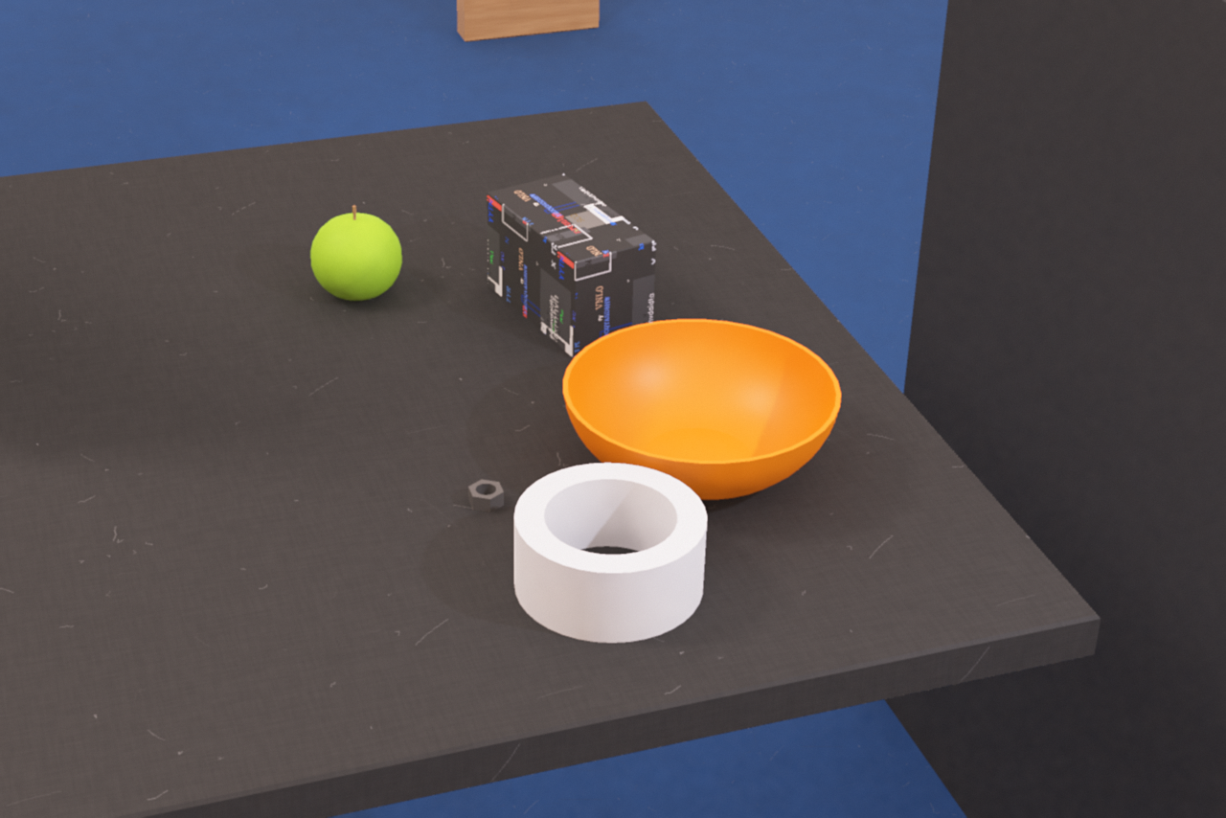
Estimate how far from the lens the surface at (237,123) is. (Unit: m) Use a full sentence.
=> The distance from the camera to the surface at (237,123) is 3.48 m.
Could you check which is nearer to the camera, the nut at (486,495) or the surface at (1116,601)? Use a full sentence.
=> For the nut at (486,495) versus the surface at (1116,601), closer to the camera is the nut at (486,495).
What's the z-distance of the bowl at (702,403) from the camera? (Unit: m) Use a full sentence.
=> The distance from the camera to the bowl at (702,403) is 1.38 m.
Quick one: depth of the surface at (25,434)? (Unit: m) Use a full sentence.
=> From where the picture was taken, the surface at (25,434) is about 1.34 m away.
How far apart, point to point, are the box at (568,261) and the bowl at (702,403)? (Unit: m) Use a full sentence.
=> Taking depth into account, the box at (568,261) and the bowl at (702,403) are 0.13 m apart.
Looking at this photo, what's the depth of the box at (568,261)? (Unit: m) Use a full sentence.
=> The box at (568,261) appears at a camera distance of 1.41 m.
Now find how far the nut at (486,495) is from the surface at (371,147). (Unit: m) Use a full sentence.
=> A straight line from the surface at (371,147) to the nut at (486,495) would be 0.53 m long.
